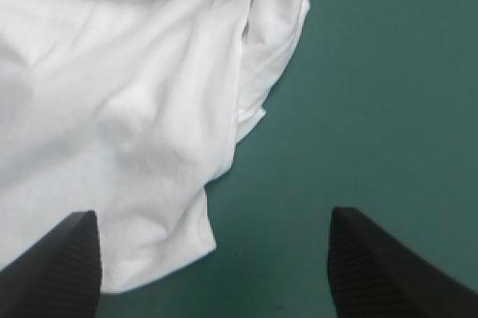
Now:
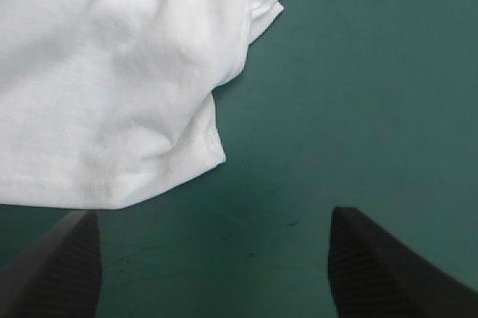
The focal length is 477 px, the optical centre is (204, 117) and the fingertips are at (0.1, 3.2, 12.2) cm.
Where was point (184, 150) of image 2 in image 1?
[179, 238]
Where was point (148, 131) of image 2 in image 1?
[146, 221]
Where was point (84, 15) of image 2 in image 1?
[92, 119]
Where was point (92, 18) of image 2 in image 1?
[99, 122]
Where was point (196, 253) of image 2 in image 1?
out of view
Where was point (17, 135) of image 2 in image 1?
[28, 223]
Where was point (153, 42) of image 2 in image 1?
[152, 143]
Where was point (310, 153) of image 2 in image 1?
[293, 240]
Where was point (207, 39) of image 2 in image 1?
[199, 141]
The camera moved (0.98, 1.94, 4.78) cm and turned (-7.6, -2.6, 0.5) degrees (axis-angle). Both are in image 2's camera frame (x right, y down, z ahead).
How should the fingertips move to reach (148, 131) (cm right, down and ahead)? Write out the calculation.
Match in image 1: (146, 221)
Lens distortion: small
Corrected for the turn = (146, 221) rotated by (7.6, 2.6, -0.5) degrees = (169, 156)
Disparity in y = 156 - 131 = 25 px
Pixels from centre = 156 - 117 = 39 px
Depth = (focal length · move down - pixels from centre · move ahead) / disparity = (477 · 1.94 - 39 · 4.78) / 25 = (925.38 - 186.42) / 25 = 738.96 / 25 = 29.6 cm
Right of the camera = (x - centre x) · depth / focal length = (148 - 204) · 29.6 / 477 = -3.5 cm
Down from the camera = (y - centre y) · depth / focal length = (131 - 117) · 29.6 / 477 = 0.9 cm
From the fingertips = (right, down, depth) - fingertips = (-3.5, 0.9, 29.6) - (0.1, 3.2, 12.2) = (-3.6, -2.3, 17.4) cm
Between the fingers? no
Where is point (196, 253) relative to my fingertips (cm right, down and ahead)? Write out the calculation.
Match in image 1: out of view, so can't triangulate
Depth ≈ 29.9 cm
Right of the camera = (x - centre x) · depth / focal length = (196 - 204) · 29.9 / 477 = -0.5 cm
Down from the camera = (y - centre y) · depth / focal length = (253 - 117) · 29.9 / 477 = 8.5 cm
From the fingertips = (right, down, depth) - fingertips = (-0.5, 8.5, 29.9) - (0.1, 3.2, 12.2) = (-0.6, 5.3, 17.7) cm
Between the fingers? no
